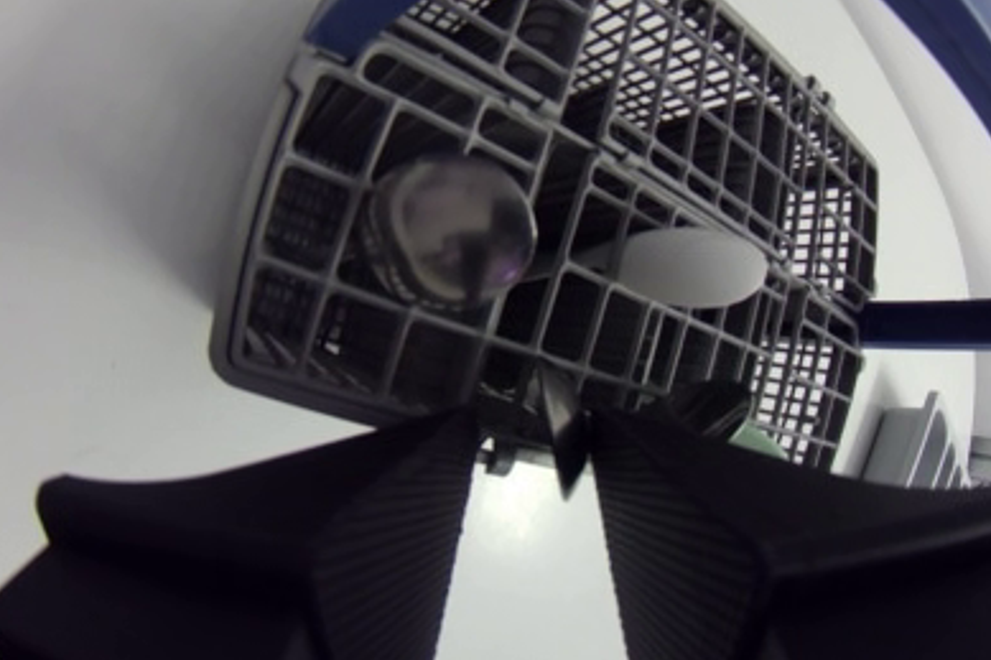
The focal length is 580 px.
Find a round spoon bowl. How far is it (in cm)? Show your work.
Location: (457, 233)
Endpoints: (365, 212), (534, 249)
Size in the image = √((534 - 365)² + (249 - 212)²) = 173 px
Real size ≈ 3.1 cm
Depth = focal length · real size / size in the image = 580 · 3.1 / 173 = 10.4 cm
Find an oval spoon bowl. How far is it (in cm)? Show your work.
Location: (691, 261)
Endpoints: (617, 268), (768, 268)
Size in the image = 768 - 617 = 151 px
Real size ≈ 3.5 cm
Depth = focal length · real size / size in the image = 580 · 3.5 / 151 = 13.4 cm
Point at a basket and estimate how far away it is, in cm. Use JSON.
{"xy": [584, 136], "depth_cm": 13.3}
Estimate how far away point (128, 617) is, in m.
0.03
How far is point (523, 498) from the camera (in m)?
0.26
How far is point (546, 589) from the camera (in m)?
0.27
